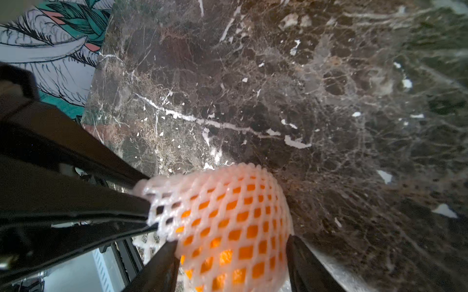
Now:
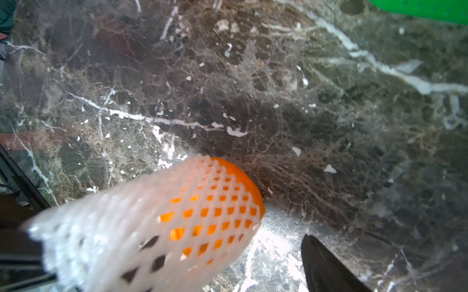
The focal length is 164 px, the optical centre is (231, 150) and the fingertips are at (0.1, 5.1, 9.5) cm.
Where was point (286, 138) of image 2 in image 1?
[368, 158]
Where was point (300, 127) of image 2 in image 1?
[394, 145]
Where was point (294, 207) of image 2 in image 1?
[374, 253]
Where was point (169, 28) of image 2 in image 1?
[229, 29]
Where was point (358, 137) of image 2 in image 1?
out of view
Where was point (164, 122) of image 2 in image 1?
[214, 124]
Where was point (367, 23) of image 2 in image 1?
out of view
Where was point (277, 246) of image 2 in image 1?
out of view
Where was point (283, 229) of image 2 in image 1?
[354, 278]
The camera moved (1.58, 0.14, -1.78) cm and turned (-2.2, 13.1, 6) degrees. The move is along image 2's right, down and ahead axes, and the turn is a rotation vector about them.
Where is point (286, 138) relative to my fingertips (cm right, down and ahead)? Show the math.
Same point in image 1: (368, 158)
Lens distortion: small
Without the rotation = (368, 158) rotated by (2.2, -13.1, -6) degrees = (314, 140)
Shift in x = 314 - 286 = 28 px
Pixels from centre = 314 - 231 = 83 px
Depth = (focal length · move right - pixels from centre · move ahead) / shift = (164 · 1.58 - 83 · (-1.78)) / 28 = (259.12 - (-147.74)) / 28 = 406.86 / 28 = 14.5 cm
Right of the camera ≈ 4.8 cm
Down from the camera ≈ -0.9 cm
From the fingertips = (right, down, depth) - fingertips = (4.8, -0.9, 14.5) - (0.1, 5.1, 9.5) = (4.7, -6.0, 5.0) cm
If I closed now, would that point be between the fingertips? no
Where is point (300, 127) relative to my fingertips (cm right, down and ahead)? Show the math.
Same point in image 1: (394, 145)
Lens distortion: small
Without the rotation = (394, 145) rotated by (2.2, -13.1, -6) degrees = (331, 128)
Shift in x = 331 - 300 = 31 px
Pixels from centre = 331 - 231 = 100 px
Depth = (focal length · move right - pixels from centre · move ahead) / shift = (164 · 1.58 - 100 · (-1.78)) / 31 = (259.12 - (-178)) / 31 = 437.12 / 31 = 14.1 cm
Right of the camera ≈ 6.0 cm
Down from the camera ≈ -1.8 cm
From the fingertips = (right, down, depth) - fingertips = (6.0, -1.8, 14.1) - (0.1, 5.1, 9.5) = (5.9, -6.9, 4.6) cm
If I closed now, would that point be between the fingertips? no
